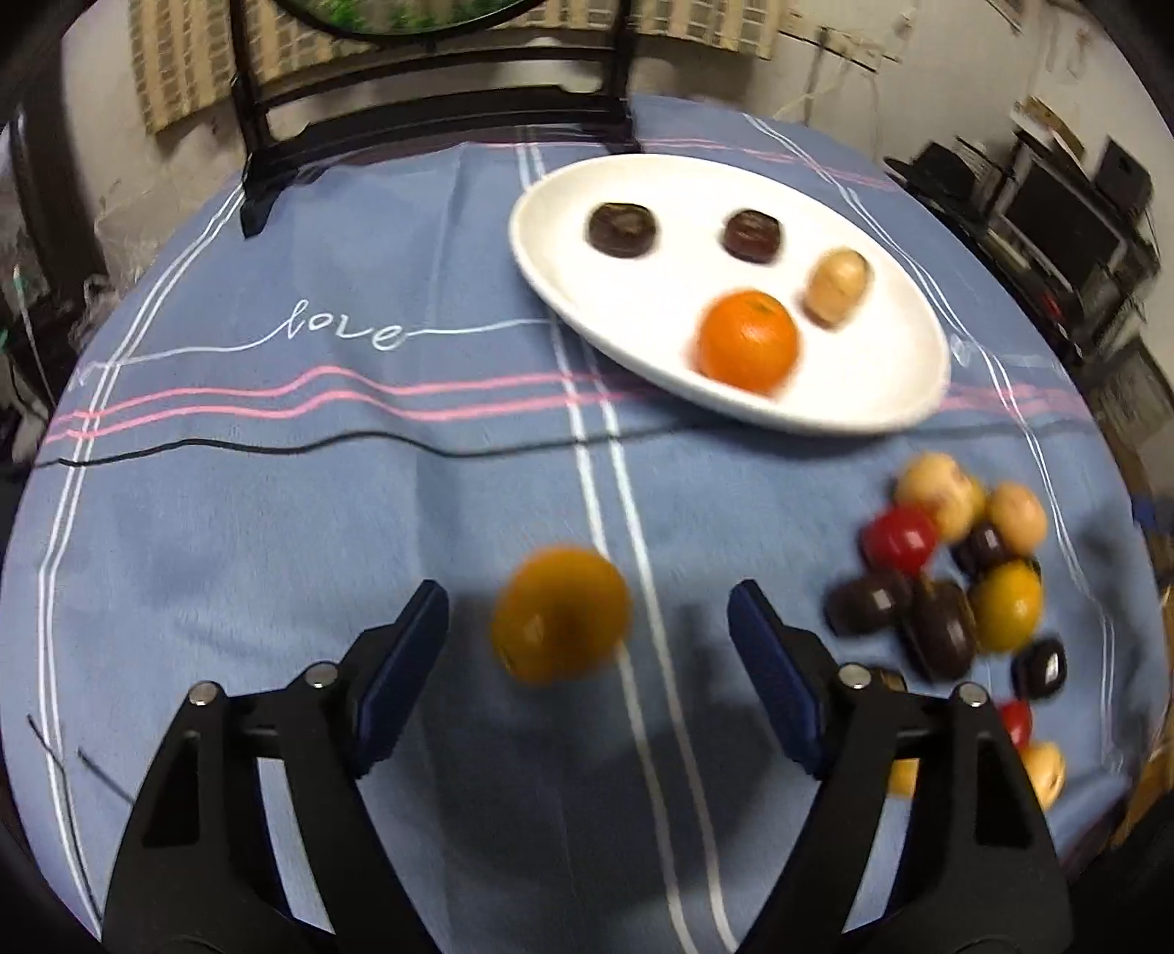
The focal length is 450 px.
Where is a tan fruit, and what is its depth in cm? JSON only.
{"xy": [837, 285], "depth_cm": 19.6}
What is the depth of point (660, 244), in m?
0.248
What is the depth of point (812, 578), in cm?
15.4
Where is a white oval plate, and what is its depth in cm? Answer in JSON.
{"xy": [844, 397], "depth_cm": 19.5}
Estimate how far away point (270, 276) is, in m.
0.217
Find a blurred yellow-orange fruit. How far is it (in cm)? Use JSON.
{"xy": [562, 615], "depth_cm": 11.5}
